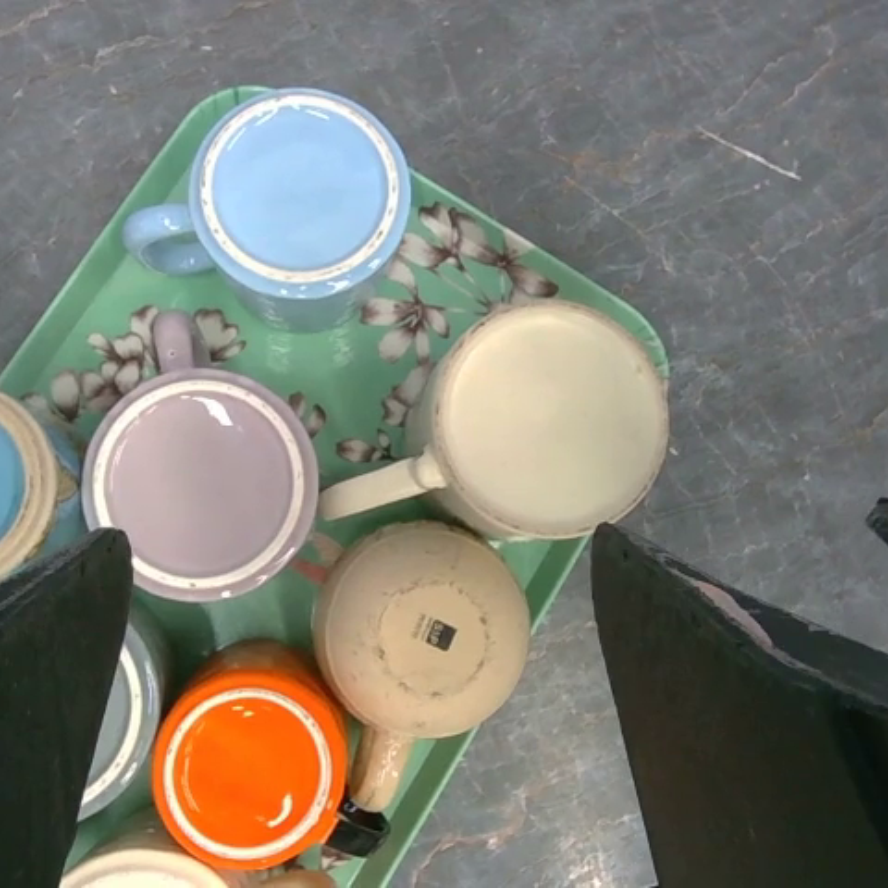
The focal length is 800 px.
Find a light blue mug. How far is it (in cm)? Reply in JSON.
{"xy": [293, 217], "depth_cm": 36.2}
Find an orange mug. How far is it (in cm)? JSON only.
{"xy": [254, 748], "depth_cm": 33.4}
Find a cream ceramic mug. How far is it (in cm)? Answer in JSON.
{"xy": [422, 611], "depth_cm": 34.0}
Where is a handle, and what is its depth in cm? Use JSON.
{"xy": [411, 476], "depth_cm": 34.0}
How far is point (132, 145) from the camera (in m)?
0.453
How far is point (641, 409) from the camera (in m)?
0.336
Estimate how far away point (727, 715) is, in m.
0.093
